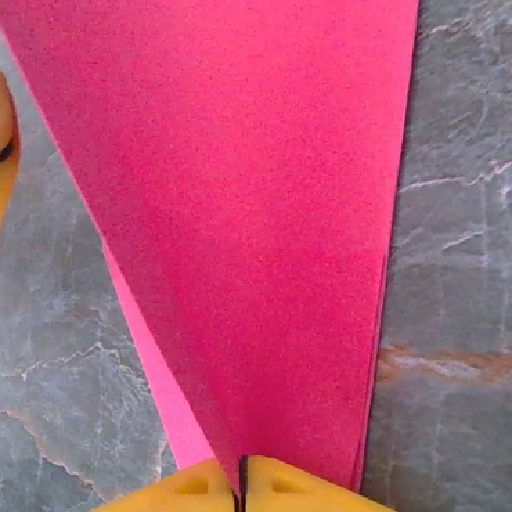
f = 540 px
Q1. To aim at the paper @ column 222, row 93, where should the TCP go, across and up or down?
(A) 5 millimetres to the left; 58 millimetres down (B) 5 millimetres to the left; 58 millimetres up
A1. B

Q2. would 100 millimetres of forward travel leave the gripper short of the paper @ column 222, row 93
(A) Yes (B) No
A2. B

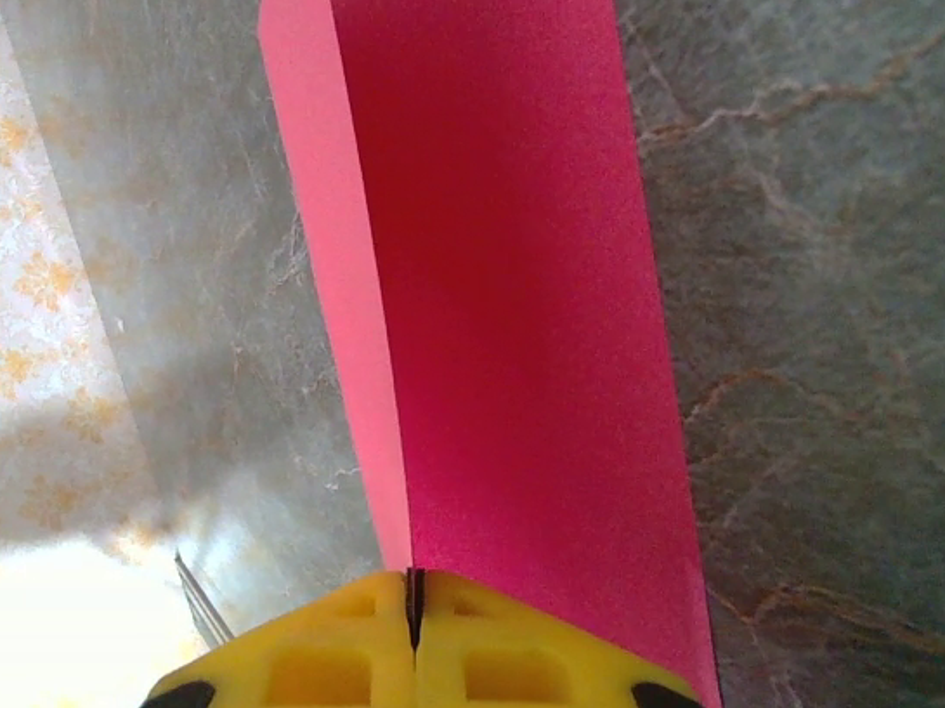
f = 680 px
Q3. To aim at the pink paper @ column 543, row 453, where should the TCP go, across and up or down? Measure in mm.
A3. 18 millimetres to the right; 14 millimetres up.

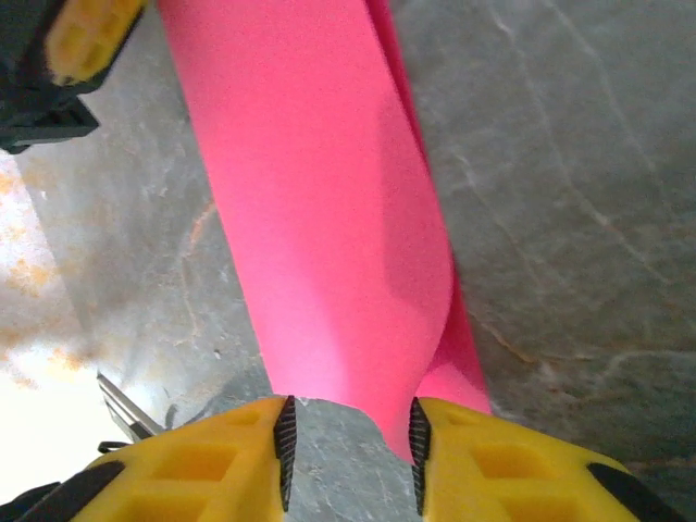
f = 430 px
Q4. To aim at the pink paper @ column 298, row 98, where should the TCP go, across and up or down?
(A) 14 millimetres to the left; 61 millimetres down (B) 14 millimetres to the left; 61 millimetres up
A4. B

